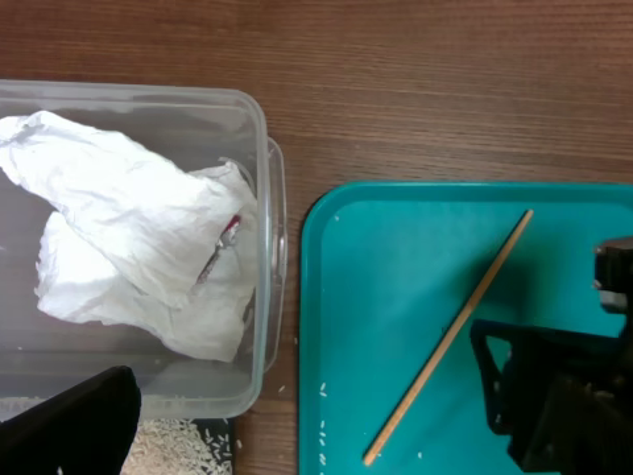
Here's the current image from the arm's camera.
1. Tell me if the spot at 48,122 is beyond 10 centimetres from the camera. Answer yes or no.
yes
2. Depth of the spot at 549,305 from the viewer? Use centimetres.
33.6 centimetres
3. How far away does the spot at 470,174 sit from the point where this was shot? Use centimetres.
34.4 centimetres
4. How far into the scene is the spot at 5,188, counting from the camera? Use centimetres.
35.1 centimetres
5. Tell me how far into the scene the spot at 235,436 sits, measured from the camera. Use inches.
13.5 inches
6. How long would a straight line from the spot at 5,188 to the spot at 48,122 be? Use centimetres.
11.3 centimetres
